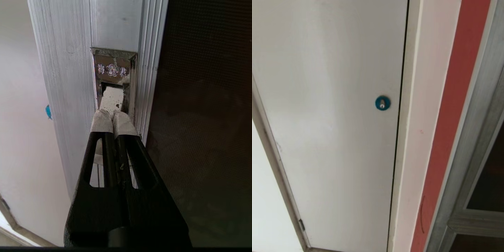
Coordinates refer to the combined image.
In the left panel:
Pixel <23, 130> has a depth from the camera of 25.0in.
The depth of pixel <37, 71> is 18.5in.
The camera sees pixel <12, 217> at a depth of 50.5in.
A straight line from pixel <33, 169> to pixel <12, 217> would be 29.7in long.
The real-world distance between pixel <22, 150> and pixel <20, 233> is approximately 34.5in.
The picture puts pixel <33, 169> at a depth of 29.9in.
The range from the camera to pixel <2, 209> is 46.3in.
